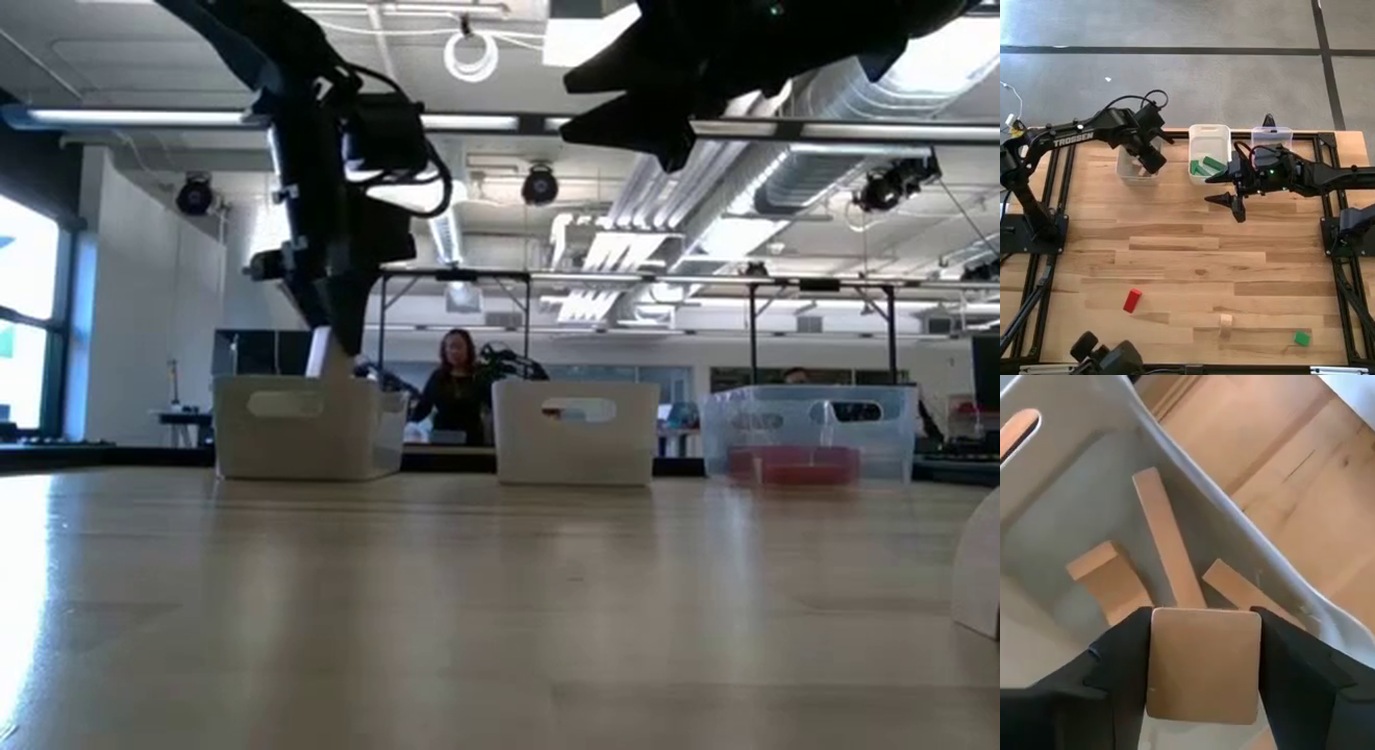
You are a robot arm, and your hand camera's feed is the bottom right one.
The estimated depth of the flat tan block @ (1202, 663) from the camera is 3.5 inches.
